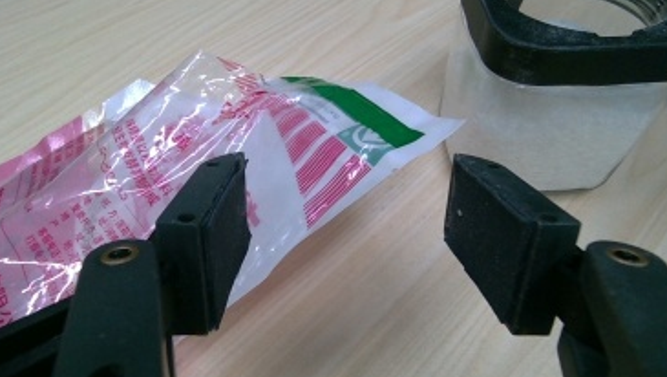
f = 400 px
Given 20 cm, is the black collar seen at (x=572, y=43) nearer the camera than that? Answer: yep
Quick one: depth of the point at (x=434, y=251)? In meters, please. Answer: ~0.176 m
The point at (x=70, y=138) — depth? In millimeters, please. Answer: ~191 mm
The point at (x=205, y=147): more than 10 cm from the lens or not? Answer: yep
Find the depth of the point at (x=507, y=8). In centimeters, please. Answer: ~13.9 cm
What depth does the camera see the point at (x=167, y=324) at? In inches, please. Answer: ~2.5 in
